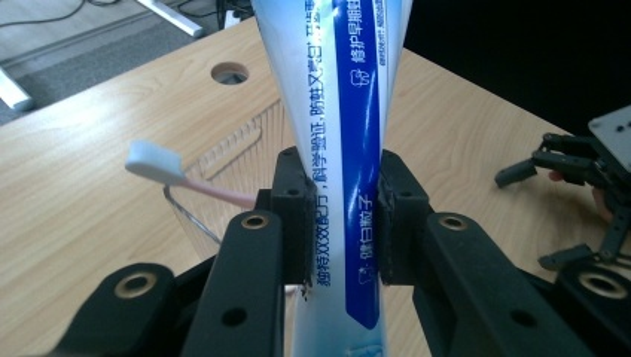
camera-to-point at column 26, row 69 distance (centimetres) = 119.7
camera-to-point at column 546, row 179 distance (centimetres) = 38.2
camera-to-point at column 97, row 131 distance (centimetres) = 33.4
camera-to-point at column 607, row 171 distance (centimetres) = 28.0
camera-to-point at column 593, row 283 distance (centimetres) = 6.1
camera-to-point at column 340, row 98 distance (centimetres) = 8.7
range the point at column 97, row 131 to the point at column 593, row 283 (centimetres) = 39.7
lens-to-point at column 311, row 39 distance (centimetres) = 8.6
